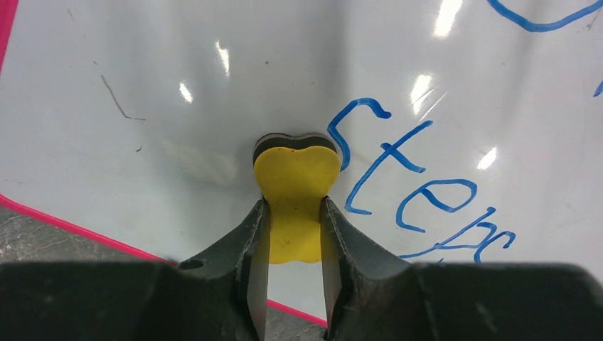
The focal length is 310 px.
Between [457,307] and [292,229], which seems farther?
[292,229]

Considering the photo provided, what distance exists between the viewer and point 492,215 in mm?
181

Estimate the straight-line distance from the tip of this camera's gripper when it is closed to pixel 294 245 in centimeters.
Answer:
2.1

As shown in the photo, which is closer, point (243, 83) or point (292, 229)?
point (243, 83)

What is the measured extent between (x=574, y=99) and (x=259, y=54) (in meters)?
0.148

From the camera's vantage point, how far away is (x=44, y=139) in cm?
13.6

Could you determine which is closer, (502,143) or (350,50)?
(350,50)

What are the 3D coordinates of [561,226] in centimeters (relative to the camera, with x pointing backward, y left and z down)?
(-19.1, -16.4, 3.5)

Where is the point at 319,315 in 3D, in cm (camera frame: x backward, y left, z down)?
(-22.7, -1.5, 10.6)

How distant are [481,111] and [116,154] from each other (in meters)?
0.172

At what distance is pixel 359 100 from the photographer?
0.447 ft

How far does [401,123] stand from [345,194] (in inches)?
1.83

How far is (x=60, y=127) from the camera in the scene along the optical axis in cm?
13.4

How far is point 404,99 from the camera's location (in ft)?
0.451

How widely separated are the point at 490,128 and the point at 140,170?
0.562 feet

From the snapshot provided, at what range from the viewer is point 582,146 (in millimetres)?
158

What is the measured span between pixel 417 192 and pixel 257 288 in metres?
0.110

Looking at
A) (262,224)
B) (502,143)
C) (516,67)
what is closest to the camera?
(262,224)

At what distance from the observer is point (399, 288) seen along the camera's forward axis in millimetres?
41

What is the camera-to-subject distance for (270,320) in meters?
0.240

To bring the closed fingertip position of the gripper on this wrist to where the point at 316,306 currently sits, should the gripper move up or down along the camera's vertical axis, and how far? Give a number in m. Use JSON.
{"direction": "down", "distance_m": 0.080}

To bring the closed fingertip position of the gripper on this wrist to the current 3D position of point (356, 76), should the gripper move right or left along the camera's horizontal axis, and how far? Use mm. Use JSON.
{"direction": "right", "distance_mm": 26}

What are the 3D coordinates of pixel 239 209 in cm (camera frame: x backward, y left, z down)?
(-16.6, 3.3, 2.0)

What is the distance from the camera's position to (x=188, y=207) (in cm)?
16.2

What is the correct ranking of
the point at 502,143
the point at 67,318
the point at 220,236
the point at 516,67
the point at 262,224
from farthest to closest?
the point at 220,236 → the point at 502,143 → the point at 516,67 → the point at 262,224 → the point at 67,318

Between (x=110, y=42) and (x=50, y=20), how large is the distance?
2.0cm

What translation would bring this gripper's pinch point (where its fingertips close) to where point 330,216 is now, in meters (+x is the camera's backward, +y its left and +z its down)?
(0.033, -0.013, 0.000)
